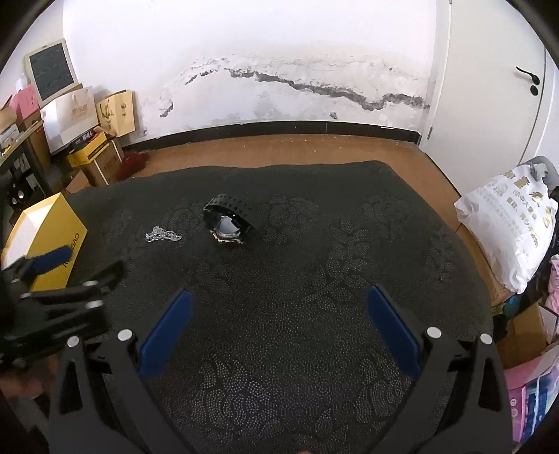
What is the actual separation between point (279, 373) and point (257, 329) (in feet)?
0.173

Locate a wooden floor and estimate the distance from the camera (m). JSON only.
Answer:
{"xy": [297, 148], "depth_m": 1.315}

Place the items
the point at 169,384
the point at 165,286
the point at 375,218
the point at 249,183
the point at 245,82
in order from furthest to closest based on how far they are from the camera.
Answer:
1. the point at 245,82
2. the point at 249,183
3. the point at 375,218
4. the point at 165,286
5. the point at 169,384

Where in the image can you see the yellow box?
(45, 241)

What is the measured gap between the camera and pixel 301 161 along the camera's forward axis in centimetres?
121.0

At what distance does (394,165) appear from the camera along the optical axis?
121.2 cm

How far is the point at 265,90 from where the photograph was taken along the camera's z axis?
3.986ft

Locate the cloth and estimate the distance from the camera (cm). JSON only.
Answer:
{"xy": [314, 314], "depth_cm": 21.7}

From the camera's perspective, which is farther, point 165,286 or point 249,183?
point 249,183

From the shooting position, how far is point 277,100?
49.93 inches

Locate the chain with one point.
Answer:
(162, 235)

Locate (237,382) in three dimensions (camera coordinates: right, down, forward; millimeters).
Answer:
(-43, 152, 168)

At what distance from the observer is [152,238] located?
29.1 cm

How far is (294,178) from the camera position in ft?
1.225

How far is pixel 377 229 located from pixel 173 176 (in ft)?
1.289

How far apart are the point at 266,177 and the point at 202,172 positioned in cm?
13.4

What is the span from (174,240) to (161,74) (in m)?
1.469

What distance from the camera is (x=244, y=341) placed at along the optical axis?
0.651 ft

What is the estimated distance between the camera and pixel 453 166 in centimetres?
104.2

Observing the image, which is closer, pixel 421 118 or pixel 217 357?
pixel 217 357

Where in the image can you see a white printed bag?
(507, 227)

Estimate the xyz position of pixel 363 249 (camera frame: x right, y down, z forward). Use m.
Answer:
(0.110, 0.028, 0.269)

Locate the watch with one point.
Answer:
[231,220]
